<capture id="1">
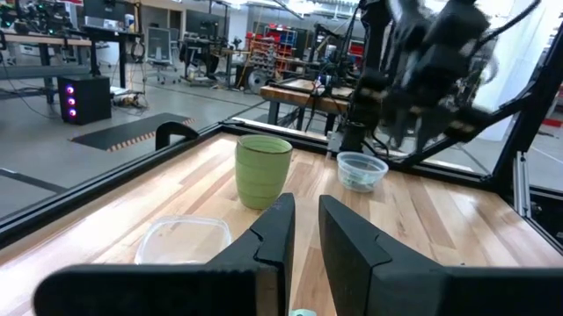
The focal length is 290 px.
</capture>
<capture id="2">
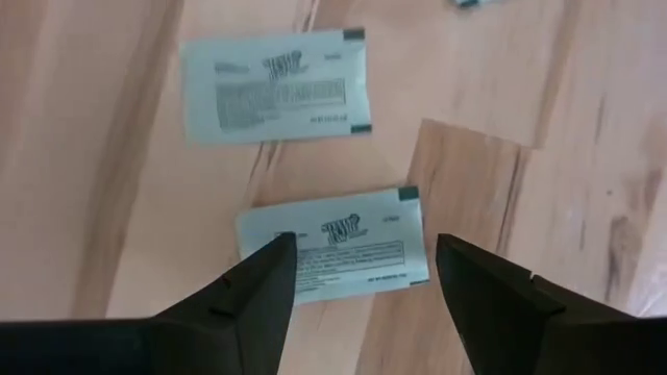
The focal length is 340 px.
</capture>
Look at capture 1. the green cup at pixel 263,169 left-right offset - left by 1.7 in
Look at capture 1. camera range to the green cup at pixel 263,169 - 17.8 in
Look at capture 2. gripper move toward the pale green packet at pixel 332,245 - left by 0.5 in, up by 0.0 in and back by 0.0 in
